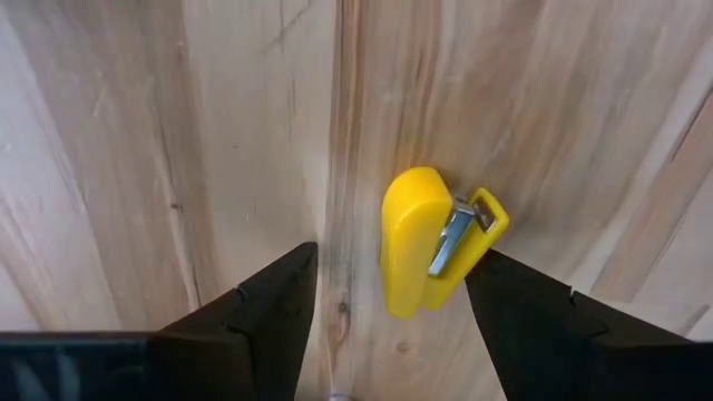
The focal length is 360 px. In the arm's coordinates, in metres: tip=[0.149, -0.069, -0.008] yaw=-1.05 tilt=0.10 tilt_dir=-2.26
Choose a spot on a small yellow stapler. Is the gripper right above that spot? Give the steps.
Small yellow stapler: at (441, 230)
Spot straight below the gripper: (392, 267)
Error right in the image ~ 0.010 m
Error up in the image ~ 0.022 m
Image right, in the arm's axes = (cos(yaw), sin(yaw)) = (cos(-1.05), sin(-1.05)) = (0.498, -0.867)
Image up, in the arm's axes = (-sin(yaw), cos(yaw)) = (0.867, 0.498)
Move = error right * image right + error up * image up = 0.010 * (0.498, -0.867) + 0.022 * (0.867, 0.498) = (0.024, 0.002) m
Goal = tip + move = (0.149, -0.069) + (0.024, 0.002) = (0.173, -0.067) m
Length of the move = sqrt(0.024**2 + 0.002**2) = 0.024 m
Lined up (within 0.02 m)? 0.024 >= 0.02, so no
